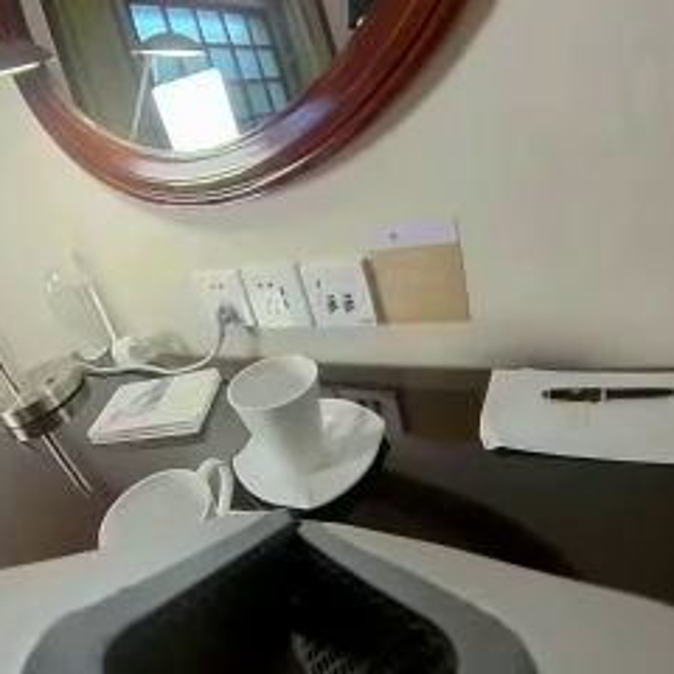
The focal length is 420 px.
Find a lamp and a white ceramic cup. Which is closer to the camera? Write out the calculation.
Lamp: at (164, 46), depth ≈ 45.7 cm
White ceramic cup: at (276, 388), depth ≈ 40.2 cm
Comparison: 40.2 < 45.7
Answer: white ceramic cup
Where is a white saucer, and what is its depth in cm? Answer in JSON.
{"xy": [352, 428], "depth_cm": 41.3}
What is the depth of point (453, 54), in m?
0.33
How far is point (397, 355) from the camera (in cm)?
50.9
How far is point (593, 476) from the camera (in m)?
0.28
